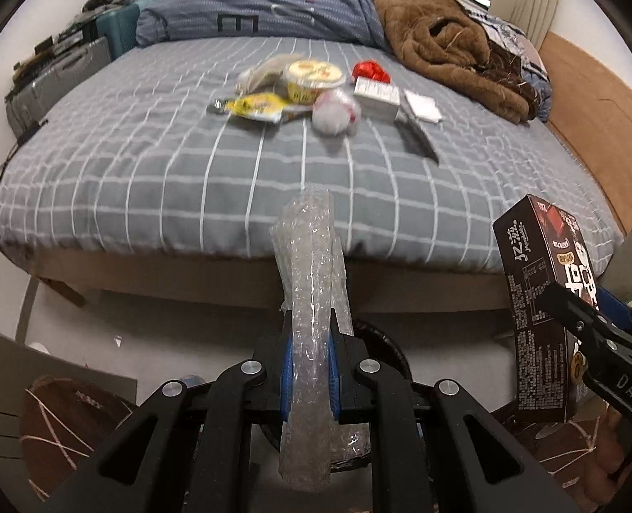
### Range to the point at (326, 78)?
28 centimeters

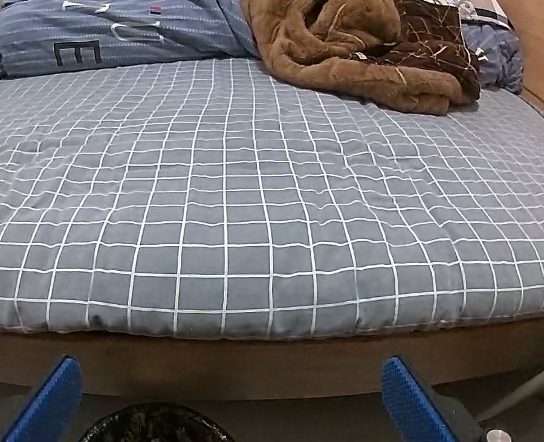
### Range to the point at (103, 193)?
48 centimeters

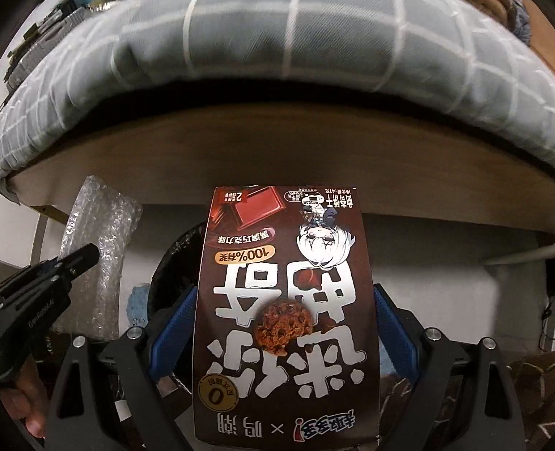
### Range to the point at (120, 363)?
5 centimeters

